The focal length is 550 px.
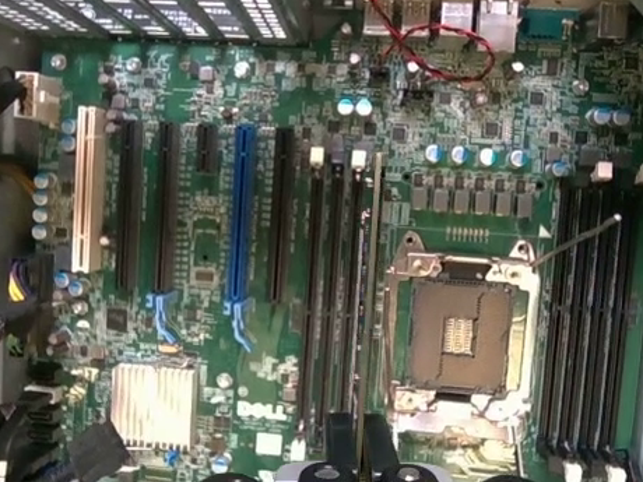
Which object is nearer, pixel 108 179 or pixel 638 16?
pixel 638 16

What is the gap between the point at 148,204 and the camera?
293 millimetres

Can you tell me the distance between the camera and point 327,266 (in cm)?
28.7

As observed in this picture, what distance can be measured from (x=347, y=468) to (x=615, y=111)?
23.6 centimetres

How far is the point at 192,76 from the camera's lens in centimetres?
28.6

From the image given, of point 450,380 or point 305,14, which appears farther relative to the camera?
point 450,380

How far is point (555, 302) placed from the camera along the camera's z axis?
0.278m

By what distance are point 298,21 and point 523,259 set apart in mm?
161

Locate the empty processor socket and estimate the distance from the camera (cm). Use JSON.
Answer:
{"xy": [461, 337], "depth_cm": 28.6}

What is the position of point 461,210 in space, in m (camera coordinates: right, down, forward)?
(0.070, -0.016, 0.277)

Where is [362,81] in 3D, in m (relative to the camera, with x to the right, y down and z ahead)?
(0.021, -0.082, 0.280)

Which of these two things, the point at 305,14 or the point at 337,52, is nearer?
the point at 305,14

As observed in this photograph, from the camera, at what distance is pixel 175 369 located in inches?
11.53

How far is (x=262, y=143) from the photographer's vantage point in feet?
0.940

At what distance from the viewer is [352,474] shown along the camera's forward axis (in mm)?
105

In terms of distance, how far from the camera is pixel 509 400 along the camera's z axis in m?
0.286

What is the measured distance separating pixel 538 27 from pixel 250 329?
0.210 meters

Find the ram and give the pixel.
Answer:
(372, 287)

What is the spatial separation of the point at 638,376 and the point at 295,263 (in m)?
0.183
